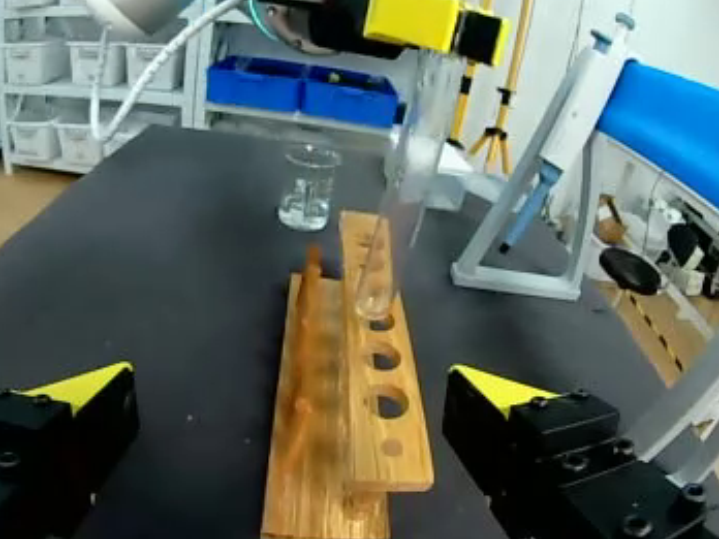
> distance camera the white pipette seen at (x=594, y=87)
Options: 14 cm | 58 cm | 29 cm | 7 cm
29 cm
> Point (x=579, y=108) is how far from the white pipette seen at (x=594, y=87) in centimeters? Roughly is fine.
2 cm.
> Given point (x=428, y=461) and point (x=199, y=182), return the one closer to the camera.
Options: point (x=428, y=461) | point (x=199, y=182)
point (x=428, y=461)
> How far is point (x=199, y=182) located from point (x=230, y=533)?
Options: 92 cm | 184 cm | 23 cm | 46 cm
46 cm
